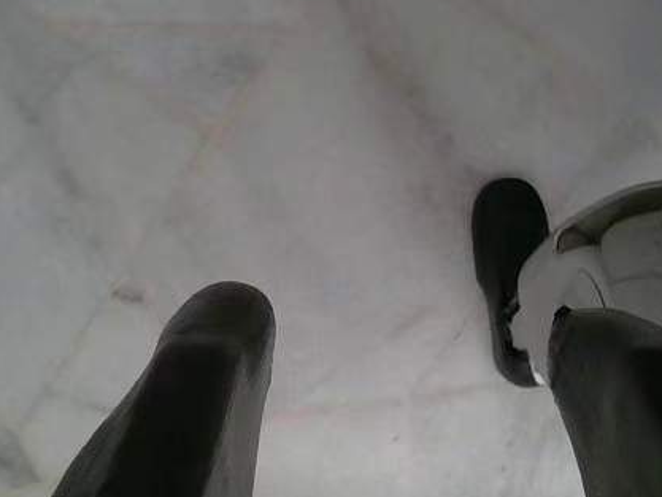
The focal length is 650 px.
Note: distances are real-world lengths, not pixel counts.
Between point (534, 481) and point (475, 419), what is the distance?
0.280 ft

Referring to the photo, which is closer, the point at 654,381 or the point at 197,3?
the point at 654,381

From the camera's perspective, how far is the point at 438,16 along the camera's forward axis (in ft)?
1.955

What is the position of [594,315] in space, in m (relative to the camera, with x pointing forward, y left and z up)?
(0.096, -0.040, -0.010)

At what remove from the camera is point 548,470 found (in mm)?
628

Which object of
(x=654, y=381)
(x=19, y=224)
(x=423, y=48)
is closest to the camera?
(x=654, y=381)

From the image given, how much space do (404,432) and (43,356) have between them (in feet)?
1.248

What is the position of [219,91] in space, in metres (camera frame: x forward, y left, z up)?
(0.629, 0.107, 0.152)

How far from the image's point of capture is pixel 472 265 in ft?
2.031

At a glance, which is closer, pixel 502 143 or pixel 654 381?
pixel 654 381

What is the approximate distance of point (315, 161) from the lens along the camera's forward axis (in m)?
0.626

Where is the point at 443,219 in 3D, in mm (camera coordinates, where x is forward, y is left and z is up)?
(617, -108, 28)

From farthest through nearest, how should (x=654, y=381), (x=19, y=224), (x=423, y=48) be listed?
1. (x=19, y=224)
2. (x=423, y=48)
3. (x=654, y=381)

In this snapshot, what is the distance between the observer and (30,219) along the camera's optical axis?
67.0cm

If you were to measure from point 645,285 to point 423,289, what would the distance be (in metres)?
0.416

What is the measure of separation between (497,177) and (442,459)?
28.4 centimetres

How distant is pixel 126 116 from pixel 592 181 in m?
0.453

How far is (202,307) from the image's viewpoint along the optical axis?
0.090 metres

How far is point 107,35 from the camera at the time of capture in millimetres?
637

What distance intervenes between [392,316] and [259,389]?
54.9 cm

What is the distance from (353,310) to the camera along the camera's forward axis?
2.092ft

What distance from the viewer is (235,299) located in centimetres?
9.5

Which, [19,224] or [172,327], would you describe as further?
[19,224]
